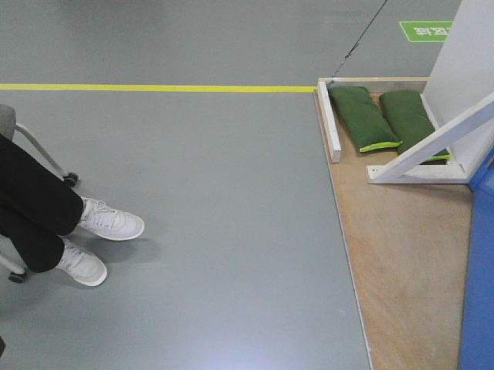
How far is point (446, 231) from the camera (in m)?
1.475
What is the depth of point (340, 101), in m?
1.918
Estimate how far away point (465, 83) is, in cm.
159.0
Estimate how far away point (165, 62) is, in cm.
219.8
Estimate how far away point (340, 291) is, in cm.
136.7
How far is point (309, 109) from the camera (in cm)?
196.1
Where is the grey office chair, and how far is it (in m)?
(9, 128), 1.285 m
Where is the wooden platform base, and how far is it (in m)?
(409, 240), 1.474 m
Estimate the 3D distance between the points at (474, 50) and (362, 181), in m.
0.672
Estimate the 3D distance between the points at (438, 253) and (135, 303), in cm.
111.7
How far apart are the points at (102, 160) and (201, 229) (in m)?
0.633
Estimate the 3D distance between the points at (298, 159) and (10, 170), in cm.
115.3
